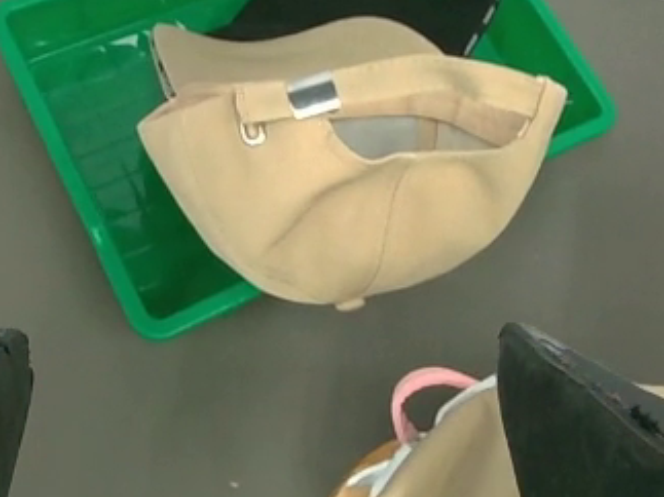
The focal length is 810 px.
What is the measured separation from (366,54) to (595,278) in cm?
29.6

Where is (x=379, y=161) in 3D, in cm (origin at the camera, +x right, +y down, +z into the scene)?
(2.0, -3.8, 35.2)

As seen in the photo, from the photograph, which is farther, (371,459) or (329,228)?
(371,459)

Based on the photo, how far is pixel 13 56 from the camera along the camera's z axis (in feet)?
1.60

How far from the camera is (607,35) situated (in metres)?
0.69

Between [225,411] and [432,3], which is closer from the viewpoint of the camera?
[225,411]

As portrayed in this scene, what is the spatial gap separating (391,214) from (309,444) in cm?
19.9

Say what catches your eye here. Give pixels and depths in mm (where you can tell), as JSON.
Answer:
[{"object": "plain tan cap", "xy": [348, 189], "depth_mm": 365}, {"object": "green tray", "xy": [70, 140]}, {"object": "black cap", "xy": [348, 5]}]

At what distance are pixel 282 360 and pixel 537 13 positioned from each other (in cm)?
31.4

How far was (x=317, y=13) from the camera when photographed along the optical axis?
586 mm

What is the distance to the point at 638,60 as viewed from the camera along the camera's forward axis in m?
0.69

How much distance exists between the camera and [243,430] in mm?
510

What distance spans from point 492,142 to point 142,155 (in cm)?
27.3

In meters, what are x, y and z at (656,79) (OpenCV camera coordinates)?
(0.266, -0.140, 0.684)

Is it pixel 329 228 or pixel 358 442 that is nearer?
pixel 329 228

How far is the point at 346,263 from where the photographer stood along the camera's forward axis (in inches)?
15.78

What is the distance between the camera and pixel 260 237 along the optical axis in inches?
14.72

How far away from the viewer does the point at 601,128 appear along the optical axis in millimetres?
579
